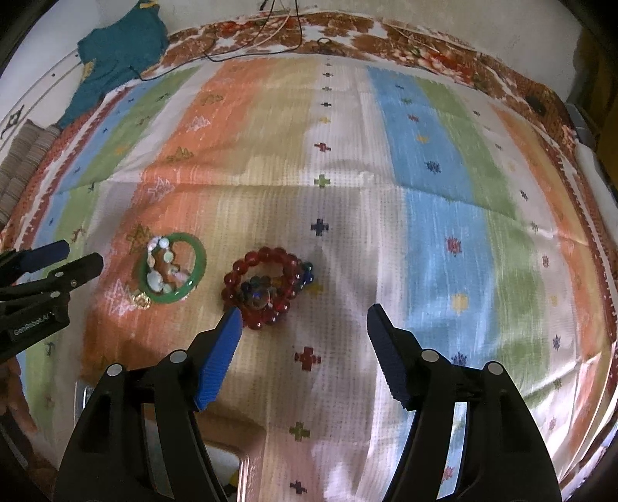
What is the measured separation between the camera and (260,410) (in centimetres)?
14.7

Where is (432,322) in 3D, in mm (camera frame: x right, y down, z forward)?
(106, 60, 178)

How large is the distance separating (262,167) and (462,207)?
8.96 inches

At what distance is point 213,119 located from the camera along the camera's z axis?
288mm

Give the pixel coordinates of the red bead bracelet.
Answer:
[267,281]

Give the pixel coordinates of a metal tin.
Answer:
[241, 468]

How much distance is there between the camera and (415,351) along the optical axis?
7.9cm

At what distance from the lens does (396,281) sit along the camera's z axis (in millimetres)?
191

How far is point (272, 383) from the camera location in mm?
156

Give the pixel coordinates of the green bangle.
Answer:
[197, 266]

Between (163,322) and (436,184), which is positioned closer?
(163,322)

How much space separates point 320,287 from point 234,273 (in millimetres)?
73

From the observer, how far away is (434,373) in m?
0.065

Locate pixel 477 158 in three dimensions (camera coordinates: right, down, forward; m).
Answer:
(0.259, -0.144, 0.273)

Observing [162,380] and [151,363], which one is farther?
[151,363]

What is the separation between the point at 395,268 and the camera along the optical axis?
19.5 centimetres

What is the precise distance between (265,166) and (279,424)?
244 millimetres

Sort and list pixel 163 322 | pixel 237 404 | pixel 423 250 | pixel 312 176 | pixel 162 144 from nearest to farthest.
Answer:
pixel 237 404, pixel 163 322, pixel 423 250, pixel 312 176, pixel 162 144

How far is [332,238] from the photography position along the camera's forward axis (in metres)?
0.206

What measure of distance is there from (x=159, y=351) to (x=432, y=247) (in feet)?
0.869
